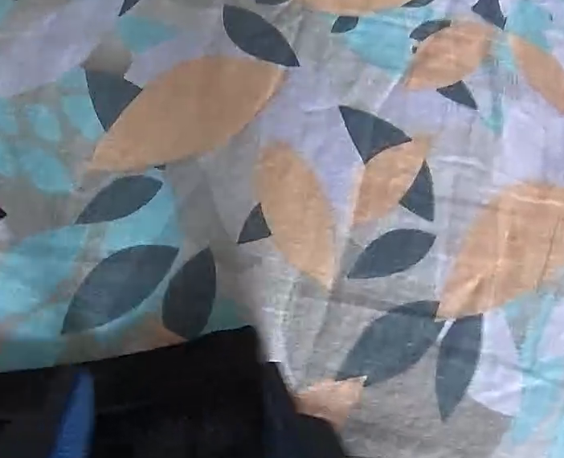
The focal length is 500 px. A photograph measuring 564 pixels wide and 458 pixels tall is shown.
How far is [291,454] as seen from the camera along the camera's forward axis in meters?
0.09

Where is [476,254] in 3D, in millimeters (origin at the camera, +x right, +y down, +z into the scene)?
(55, 6, 131)

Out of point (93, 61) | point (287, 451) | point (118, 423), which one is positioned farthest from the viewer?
point (93, 61)

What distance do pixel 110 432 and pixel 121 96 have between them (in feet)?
0.31

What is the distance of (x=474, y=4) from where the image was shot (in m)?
0.14

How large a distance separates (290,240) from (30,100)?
0.295 feet

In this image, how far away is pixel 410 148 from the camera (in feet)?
0.44

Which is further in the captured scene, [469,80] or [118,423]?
[469,80]

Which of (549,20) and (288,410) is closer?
(288,410)

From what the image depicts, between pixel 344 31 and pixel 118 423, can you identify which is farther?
pixel 344 31

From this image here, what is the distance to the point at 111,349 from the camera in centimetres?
12.3

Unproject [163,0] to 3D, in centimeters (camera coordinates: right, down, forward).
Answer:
(-3.4, -7.3, 14.1)

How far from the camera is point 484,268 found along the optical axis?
13.1 cm

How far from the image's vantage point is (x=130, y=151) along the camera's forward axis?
0.435ft

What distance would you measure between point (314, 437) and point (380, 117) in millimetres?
87

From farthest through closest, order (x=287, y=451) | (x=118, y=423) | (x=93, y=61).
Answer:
(x=93, y=61), (x=118, y=423), (x=287, y=451)

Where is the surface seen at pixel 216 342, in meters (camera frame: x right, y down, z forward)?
(-0.016, 0.029, 0.124)

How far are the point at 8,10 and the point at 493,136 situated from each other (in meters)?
0.16

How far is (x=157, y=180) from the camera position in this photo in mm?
131

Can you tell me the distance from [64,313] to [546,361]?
13.9 cm

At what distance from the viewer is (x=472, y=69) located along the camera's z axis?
0.14 meters

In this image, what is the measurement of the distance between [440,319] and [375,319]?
0.02 metres

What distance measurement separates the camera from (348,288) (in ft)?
0.42
